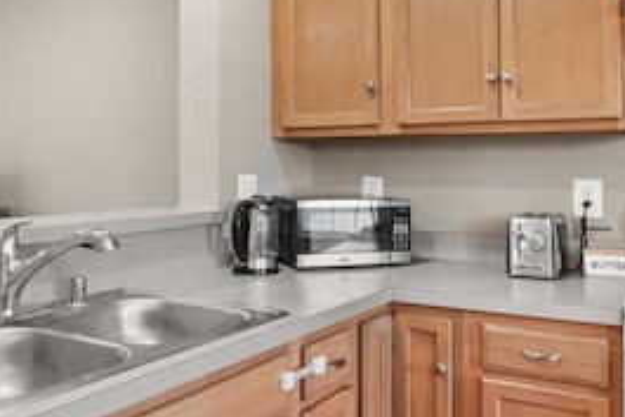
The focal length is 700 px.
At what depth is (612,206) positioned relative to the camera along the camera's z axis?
7.44 feet

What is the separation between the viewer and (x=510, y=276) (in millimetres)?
2172

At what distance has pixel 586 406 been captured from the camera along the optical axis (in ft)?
5.74

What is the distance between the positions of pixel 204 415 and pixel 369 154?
1.66m

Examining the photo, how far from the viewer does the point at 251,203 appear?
7.15 feet

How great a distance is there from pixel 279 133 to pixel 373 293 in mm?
932

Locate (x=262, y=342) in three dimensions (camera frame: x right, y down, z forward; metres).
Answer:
(-0.10, 0.27, 1.41)

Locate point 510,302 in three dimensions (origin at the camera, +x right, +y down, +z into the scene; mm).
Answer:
(515, 249, 1834)

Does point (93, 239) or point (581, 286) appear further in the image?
point (581, 286)

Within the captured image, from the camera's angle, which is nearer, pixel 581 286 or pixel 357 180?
pixel 581 286

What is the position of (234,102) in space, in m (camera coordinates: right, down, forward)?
(-0.27, -0.36, 2.42)

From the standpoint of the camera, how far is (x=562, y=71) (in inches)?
82.8

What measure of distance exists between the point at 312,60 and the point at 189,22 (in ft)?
1.45

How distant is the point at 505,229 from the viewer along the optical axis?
244 centimetres

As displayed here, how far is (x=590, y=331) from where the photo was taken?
5.73 ft

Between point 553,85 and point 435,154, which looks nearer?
point 553,85

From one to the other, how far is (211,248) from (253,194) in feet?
1.05

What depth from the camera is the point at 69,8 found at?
363cm

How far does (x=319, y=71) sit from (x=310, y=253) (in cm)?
67

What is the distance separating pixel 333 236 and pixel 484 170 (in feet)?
2.05

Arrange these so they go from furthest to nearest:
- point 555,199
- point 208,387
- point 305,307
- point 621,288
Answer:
point 555,199
point 621,288
point 305,307
point 208,387

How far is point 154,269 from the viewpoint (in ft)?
6.58

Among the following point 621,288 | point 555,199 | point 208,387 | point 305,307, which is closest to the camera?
point 208,387
